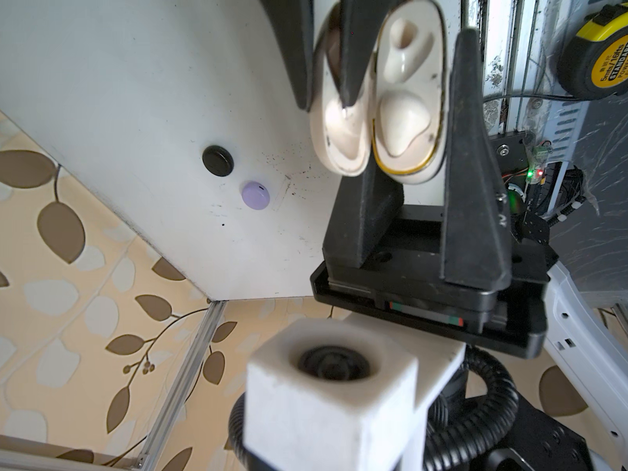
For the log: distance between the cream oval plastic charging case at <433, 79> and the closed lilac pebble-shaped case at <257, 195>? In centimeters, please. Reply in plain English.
They're about 40.9 cm apart.

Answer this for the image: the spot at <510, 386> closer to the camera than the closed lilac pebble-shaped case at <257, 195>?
Yes

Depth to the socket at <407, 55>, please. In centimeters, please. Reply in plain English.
The camera is 9.1 cm from the socket at <407, 55>.

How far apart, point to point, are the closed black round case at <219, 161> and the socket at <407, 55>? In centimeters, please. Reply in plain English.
Just about 39.3 cm.

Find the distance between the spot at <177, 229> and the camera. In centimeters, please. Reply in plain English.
Estimated at 62.1 cm.

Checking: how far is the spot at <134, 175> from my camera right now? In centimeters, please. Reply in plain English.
Somewhere near 52.5 cm.

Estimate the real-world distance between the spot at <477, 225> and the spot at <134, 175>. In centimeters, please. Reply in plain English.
Just about 59.6 cm.

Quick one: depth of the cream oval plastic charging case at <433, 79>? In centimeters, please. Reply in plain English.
Around 8.6 cm.

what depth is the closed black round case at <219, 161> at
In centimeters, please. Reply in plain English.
Roughly 43.5 cm from the viewpoint.

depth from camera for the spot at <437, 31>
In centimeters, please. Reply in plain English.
Around 8.6 cm.

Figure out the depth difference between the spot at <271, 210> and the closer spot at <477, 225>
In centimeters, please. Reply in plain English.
Looks like 42.3 cm.

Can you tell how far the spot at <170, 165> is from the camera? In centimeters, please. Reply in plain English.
The camera is 48.7 cm from the spot at <170, 165>.

